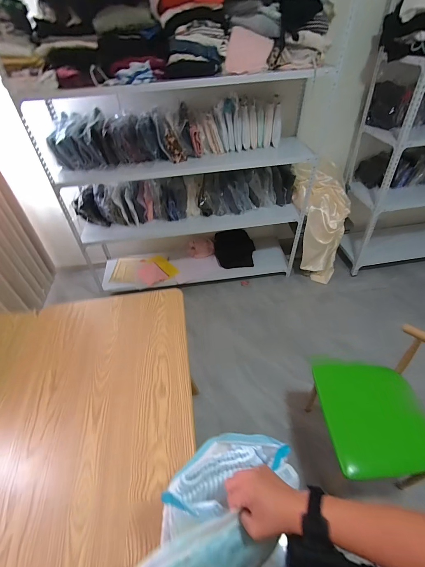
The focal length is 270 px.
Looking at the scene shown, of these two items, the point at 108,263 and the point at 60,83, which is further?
the point at 108,263

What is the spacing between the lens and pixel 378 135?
1763mm

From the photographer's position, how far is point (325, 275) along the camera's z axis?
2.177 meters

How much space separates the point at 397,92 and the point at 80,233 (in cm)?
218.3

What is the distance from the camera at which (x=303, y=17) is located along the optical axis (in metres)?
1.201

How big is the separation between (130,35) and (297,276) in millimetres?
1820

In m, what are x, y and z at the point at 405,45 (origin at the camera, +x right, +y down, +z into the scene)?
(0.997, -1.226, 1.404)

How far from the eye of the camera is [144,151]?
5.289 feet

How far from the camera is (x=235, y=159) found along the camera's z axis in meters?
1.731

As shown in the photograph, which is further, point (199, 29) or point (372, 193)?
point (372, 193)

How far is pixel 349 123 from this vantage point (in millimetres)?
1937

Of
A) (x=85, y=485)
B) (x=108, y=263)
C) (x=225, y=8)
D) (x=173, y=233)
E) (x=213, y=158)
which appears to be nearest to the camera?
(x=85, y=485)

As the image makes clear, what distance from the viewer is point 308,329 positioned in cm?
226.0

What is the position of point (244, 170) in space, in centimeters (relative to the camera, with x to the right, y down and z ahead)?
(20.7, -74.0, 178.8)

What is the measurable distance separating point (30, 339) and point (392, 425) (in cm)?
141.2

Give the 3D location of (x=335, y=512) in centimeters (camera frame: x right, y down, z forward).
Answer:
(17.2, 32.0, 38.0)

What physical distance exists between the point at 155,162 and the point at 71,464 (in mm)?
1504

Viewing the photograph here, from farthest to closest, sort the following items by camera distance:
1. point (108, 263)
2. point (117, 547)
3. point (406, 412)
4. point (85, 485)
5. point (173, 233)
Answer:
point (108, 263)
point (173, 233)
point (406, 412)
point (85, 485)
point (117, 547)

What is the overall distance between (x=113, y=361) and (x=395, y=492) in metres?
1.399

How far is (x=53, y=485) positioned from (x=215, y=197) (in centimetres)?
162.0

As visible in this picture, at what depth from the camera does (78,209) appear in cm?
178.2

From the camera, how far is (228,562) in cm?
41.8
